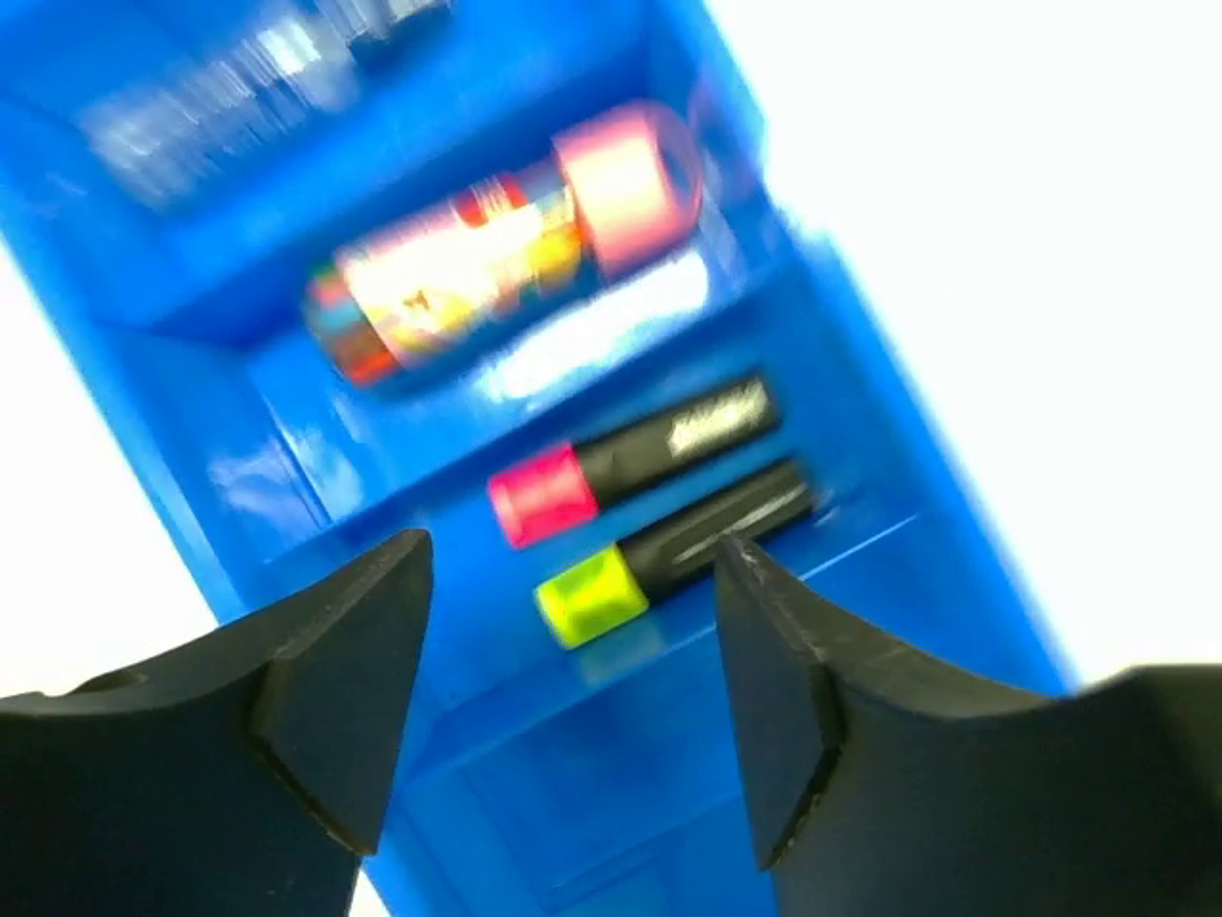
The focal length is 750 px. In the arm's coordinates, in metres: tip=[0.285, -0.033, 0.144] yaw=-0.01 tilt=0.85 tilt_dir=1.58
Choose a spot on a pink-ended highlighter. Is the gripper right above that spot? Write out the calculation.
Pink-ended highlighter: at (548, 495)
Spot straight below the gripper: (591, 501)
Error right in the image ≈ -0.015 m
Error up in the image ≈ 0.002 m
Image right, in the arm's axes = (cos(yaw), sin(yaw)) = (cos(-0.01), sin(-0.01)) = (1.000, -0.010)
Image up, in the arm's axes = (-sin(yaw), cos(yaw)) = (0.010, 1.000)
Move = error right × image right + error up × image up = -0.015 × (1.000, -0.010) + 0.002 × (0.010, 1.000) = (-0.015, 0.002) m
Target = tip + move = (0.285, -0.033) + (-0.015, 0.002) = (0.270, -0.031) m
Length of the move = √((-0.015)² + 0.002²) = 0.015 m
Lined up (within 0.02 m)? 0.015 < 0.02, so yes
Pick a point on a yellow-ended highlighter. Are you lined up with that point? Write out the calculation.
Yellow-ended highlighter: at (617, 583)
Spot straight below the gripper: (591, 501)
Error right in the image ≈ 0.010 m
Error up in the image ≈ -0.030 m
Image right, in the arm's axes = (cos(yaw), sin(yaw)) = (cos(-0.01), sin(-0.01)) = (1.000, -0.010)
Image up, in the arm's axes = (-sin(yaw), cos(yaw)) = (0.010, 1.000)
Move = error right × image right + error up × image up = 0.010 × (1.000, -0.010) + (-0.030) × (0.010, 1.000) = (0.010, -0.030) m
Target = tip + move = (0.285, -0.033) + (0.010, -0.030) = (0.295, -0.063) m
Length of the move = √(0.010² + (-0.030)²) = 0.032 m
Lined up (within 0.02 m)? 0.032 ≥ 0.02, so no
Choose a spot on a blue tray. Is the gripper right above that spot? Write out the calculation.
Blue tray: at (566, 788)
Spot straight below the gripper: (591, 501)
Error right in the image ≈ -0.010 m
Error up in the image ≈ -0.114 m
Image right, in the arm's axes = (cos(yaw), sin(yaw)) = (cos(-0.01), sin(-0.01)) = (1.000, -0.010)
Image up, in the arm's axes = (-sin(yaw), cos(yaw)) = (0.010, 1.000)
Move = error right × image right + error up × image up = -0.010 × (1.000, -0.010) + (-0.114) × (0.010, 1.000) = (-0.011, -0.114) m
Target = tip + move = (0.285, -0.033) + (-0.011, -0.114) = (0.274, -0.147) m
Length of the move = √((-0.011)² + (-0.114)²) = 0.115 m
Lined up (within 0.02 m)? 0.115 ≥ 0.02, so no
